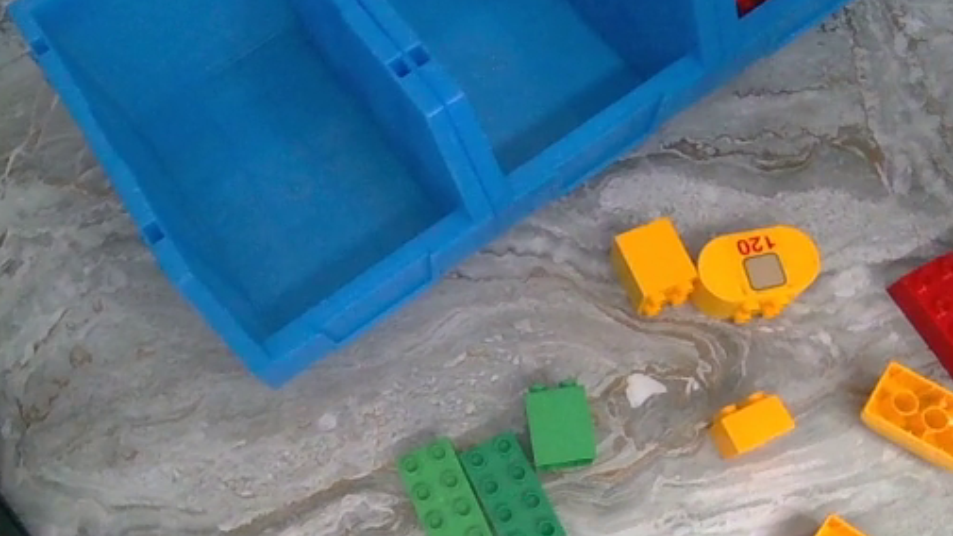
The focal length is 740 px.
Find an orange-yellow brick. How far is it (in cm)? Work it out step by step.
Position in the image: (655, 270)
Edge pixels: (636, 229), (673, 304)
Span in pixels = sqrt((673 - 636)^2 + (304 - 229)^2) = 84 px
Real span ≈ 4.6 cm
Distance from the camera = focal length * real span / span in pixels = 740 * 4.6 / 84 = 40.5 cm
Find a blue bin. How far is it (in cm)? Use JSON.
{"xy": [321, 97], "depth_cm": 48.4}
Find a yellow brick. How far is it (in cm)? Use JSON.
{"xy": [919, 416], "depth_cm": 37.5}
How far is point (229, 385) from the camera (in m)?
0.445
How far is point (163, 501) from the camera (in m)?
0.430
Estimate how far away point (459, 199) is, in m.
0.384
